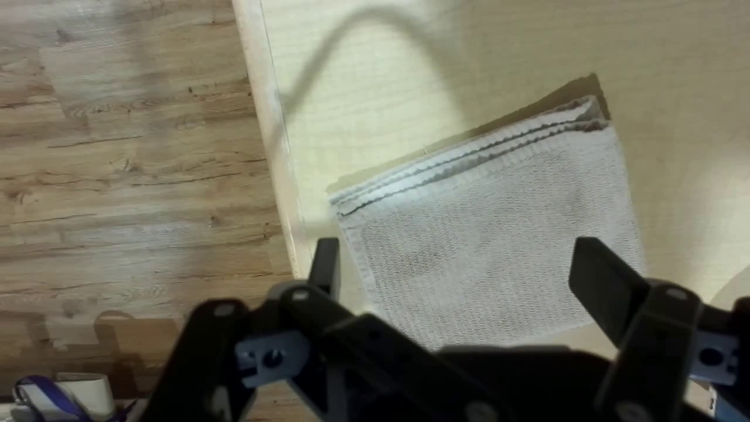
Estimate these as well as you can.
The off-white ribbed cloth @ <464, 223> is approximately 21.3 cm in width.
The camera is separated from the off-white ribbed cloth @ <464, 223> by 33.2 cm.
